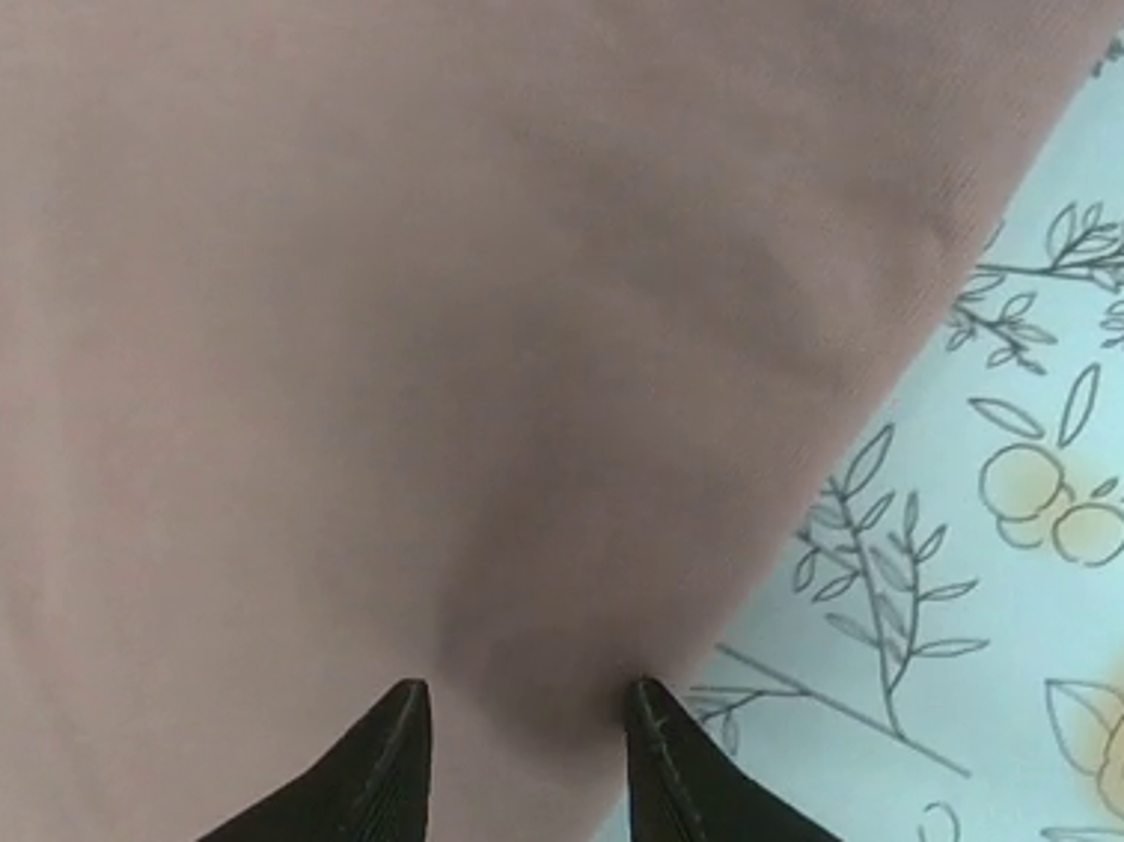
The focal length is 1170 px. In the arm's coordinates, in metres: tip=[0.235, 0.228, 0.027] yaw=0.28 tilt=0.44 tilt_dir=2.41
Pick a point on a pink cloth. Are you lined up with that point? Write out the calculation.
Pink cloth: pixel (379, 257)
Going straight down, the gripper lands at: (539, 673)
Gap right in the picture ≈ -0.018 m
Gap up in the picture ≈ 0.054 m
Picture right, in the arm's axes = (cos(yaw), sin(yaw)) = (cos(0.28), sin(0.28)) = (0.961, 0.276)
Picture up, in the arm's axes = (-sin(yaw), cos(yaw)) = (-0.276, 0.961)
Move = gap right × picture right + gap up × picture up = -0.018 × (0.961, 0.276) + 0.054 × (-0.276, 0.961) = (-0.032, 0.047) m
New position = tip + move = (0.235, 0.228) + (-0.032, 0.047) = (0.203, 0.275) m
Distance to move = √((-0.032)² + 0.047²) = 0.057 m
Lined up (within 0.02 m)? 0.057 ≥ 0.02, so no
